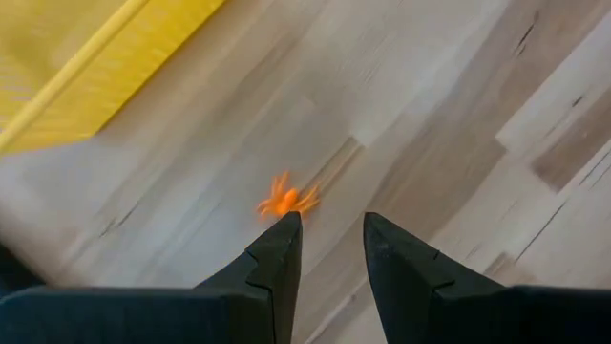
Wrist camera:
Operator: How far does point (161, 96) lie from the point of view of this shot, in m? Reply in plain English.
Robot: The estimated depth of point (161, 96) from the camera is 0.164 metres.
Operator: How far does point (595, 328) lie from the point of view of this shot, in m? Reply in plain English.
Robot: The estimated depth of point (595, 328) from the camera is 0.036 metres.
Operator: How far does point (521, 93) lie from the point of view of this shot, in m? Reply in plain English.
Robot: The estimated depth of point (521, 93) from the camera is 0.156 metres.
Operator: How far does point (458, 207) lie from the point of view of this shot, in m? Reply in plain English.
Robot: The estimated depth of point (458, 207) from the camera is 0.160 metres.
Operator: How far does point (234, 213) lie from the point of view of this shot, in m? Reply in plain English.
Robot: The estimated depth of point (234, 213) from the camera is 0.165 metres.
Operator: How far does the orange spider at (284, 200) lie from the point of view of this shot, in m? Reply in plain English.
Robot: The estimated depth of the orange spider at (284, 200) from the camera is 0.163 metres.
